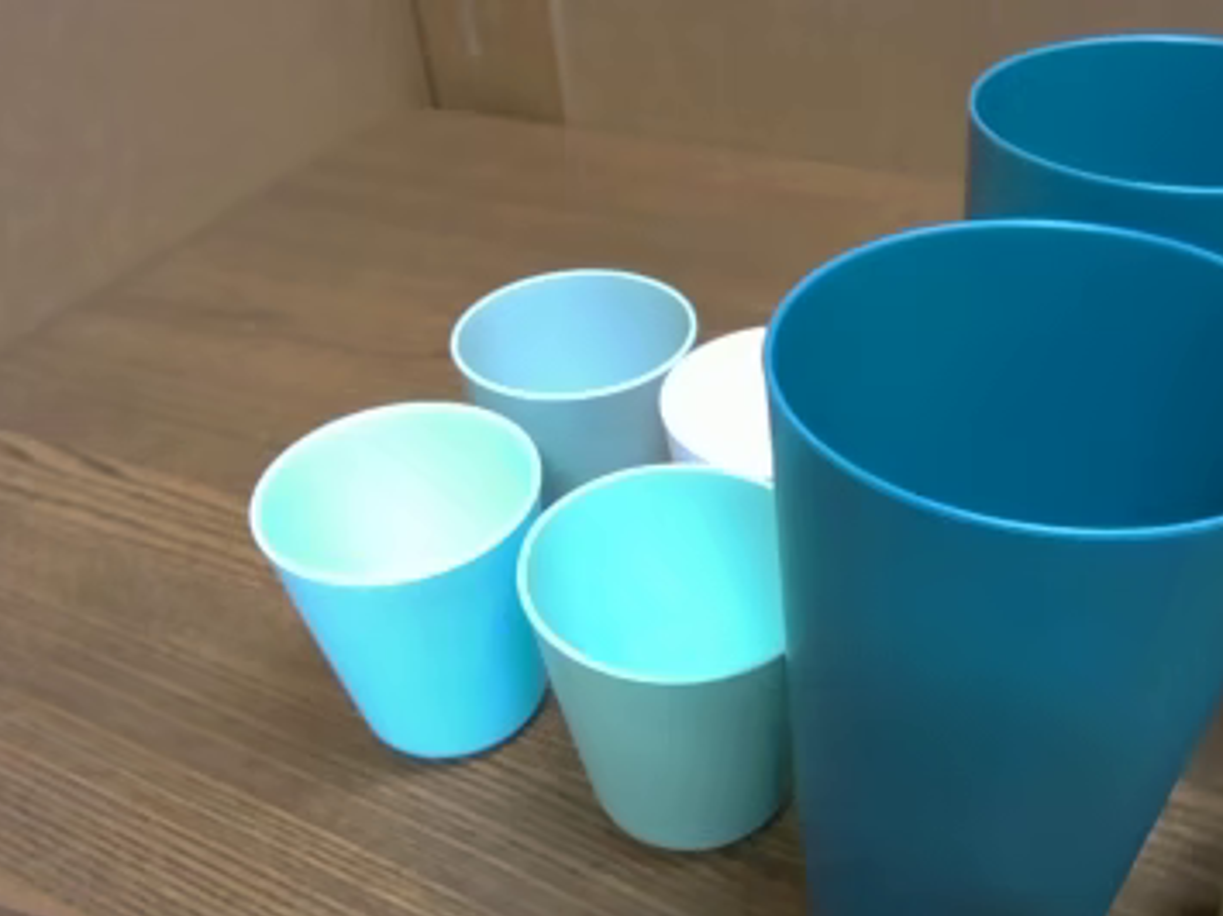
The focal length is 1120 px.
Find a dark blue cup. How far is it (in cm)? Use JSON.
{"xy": [1059, 587], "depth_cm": 15.3}
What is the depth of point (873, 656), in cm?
18.0
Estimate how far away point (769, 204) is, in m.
0.601
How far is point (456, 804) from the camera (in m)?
0.324
